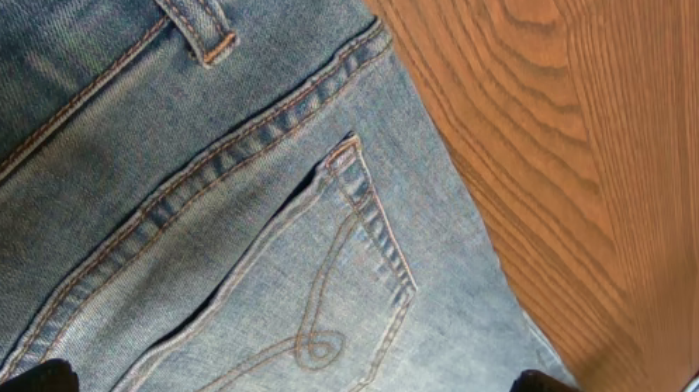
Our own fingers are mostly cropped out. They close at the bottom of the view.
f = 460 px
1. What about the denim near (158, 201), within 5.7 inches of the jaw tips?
Yes.
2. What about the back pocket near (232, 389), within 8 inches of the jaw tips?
Yes.
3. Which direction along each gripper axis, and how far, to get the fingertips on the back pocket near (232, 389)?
1.1 inches to the left, 3.5 inches down and 3.3 inches forward.
